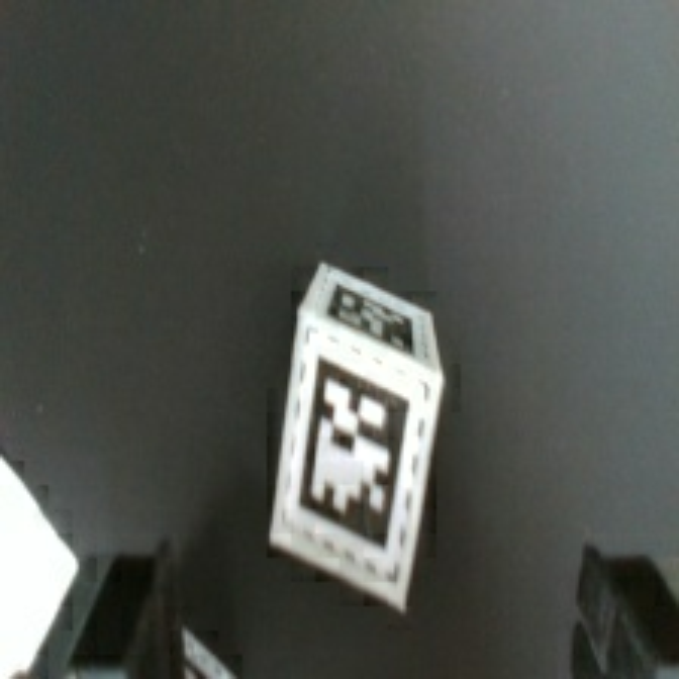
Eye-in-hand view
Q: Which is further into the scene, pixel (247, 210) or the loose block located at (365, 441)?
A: pixel (247, 210)
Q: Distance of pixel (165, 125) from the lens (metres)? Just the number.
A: 0.126
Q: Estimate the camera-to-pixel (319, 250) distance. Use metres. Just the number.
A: 0.127
